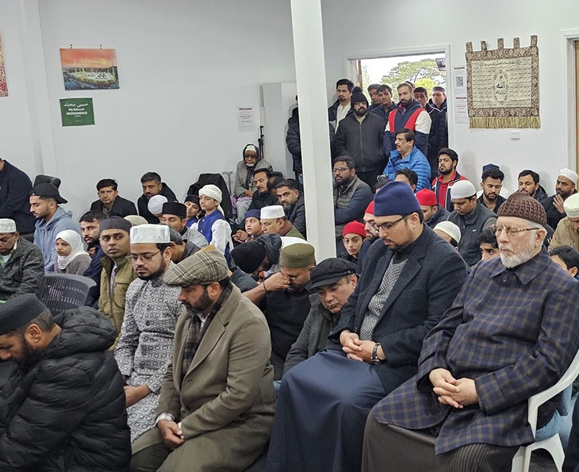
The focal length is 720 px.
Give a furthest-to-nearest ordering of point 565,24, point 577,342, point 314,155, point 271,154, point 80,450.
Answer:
point 271,154 > point 565,24 > point 314,155 > point 80,450 > point 577,342

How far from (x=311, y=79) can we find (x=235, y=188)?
432cm

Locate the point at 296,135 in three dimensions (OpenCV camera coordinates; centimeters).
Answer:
(8, -119, 841)

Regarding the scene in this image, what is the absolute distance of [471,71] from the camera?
312 inches

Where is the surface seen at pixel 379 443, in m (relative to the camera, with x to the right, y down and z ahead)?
(0.33, 0.76, 2.64)

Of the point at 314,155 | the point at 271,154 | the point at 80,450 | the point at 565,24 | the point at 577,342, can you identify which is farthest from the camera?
the point at 271,154

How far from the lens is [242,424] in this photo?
3.33m

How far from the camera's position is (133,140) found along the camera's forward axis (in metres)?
8.18

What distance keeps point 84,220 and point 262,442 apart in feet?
8.35

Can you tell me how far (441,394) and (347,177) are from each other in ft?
13.6

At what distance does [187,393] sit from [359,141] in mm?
5241

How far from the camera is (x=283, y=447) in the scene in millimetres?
3036

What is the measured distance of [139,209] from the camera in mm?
7732

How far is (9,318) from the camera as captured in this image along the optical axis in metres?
2.80

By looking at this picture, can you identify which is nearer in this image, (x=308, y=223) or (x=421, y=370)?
(x=421, y=370)

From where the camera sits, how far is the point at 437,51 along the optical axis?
27.1 feet

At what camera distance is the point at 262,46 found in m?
9.20

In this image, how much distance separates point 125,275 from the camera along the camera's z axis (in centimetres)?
417

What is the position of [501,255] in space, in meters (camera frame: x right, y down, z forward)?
(0.81, 0.07, 2.70)

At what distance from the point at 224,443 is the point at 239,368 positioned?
35cm

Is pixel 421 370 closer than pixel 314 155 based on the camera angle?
Yes

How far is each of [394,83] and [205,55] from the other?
3.77 m

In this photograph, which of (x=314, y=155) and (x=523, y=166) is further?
(x=523, y=166)
